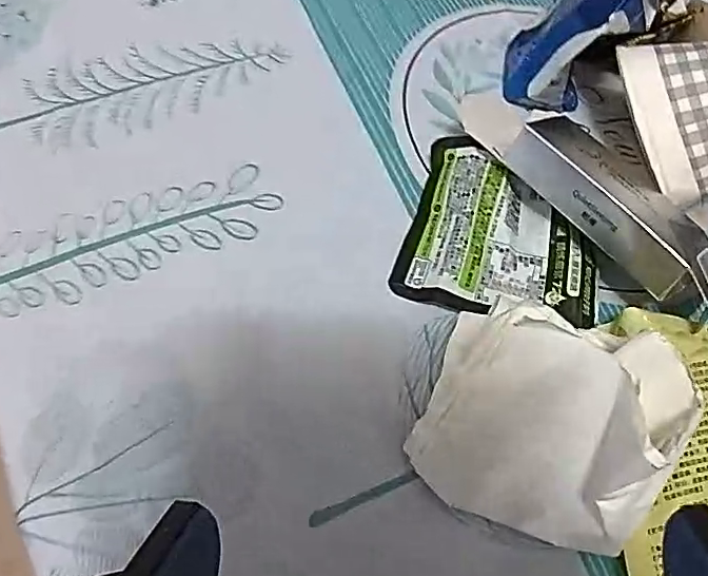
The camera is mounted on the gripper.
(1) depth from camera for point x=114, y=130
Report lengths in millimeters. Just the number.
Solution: 286
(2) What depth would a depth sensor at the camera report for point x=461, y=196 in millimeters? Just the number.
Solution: 281
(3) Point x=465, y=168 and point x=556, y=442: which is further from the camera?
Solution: point x=465, y=168
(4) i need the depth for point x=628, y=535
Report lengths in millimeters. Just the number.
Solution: 192
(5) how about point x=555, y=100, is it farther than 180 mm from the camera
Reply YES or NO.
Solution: YES
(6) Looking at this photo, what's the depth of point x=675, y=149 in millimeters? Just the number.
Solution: 270
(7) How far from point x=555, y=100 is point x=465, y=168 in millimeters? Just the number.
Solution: 75
